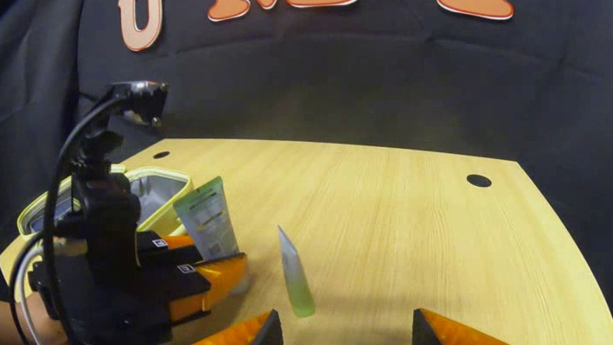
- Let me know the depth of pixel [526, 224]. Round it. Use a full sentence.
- From the lens, pixel [526, 224] is about 37 cm away.
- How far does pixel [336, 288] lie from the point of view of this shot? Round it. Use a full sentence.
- The range from the camera to pixel [336, 288] is 31 cm.
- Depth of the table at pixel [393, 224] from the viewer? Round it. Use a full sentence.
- Measured from the camera, the table at pixel [393, 224] is 42 cm away.
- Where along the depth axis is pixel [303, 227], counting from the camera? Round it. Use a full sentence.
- The camera is separated from pixel [303, 227] by 43 cm.
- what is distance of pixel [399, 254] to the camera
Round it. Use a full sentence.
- The camera depth at pixel [399, 254] is 36 cm.
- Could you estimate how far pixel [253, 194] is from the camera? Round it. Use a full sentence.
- Relative to the camera, pixel [253, 194] sits at a depth of 53 cm.
